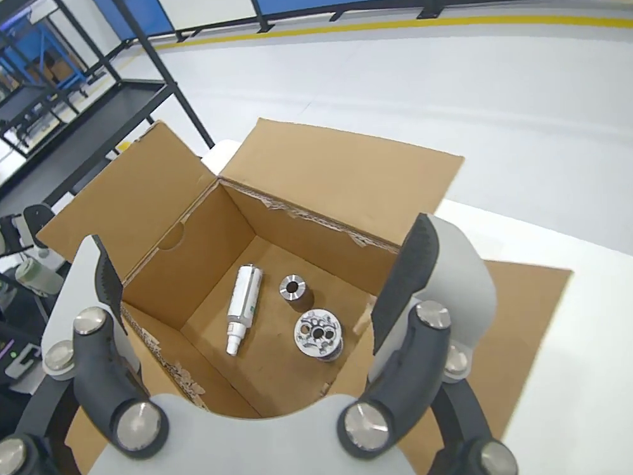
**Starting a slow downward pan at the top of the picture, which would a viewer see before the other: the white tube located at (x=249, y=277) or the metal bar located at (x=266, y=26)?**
the metal bar

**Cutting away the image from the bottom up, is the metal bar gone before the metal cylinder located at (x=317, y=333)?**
no

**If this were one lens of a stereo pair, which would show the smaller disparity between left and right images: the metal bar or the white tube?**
the metal bar

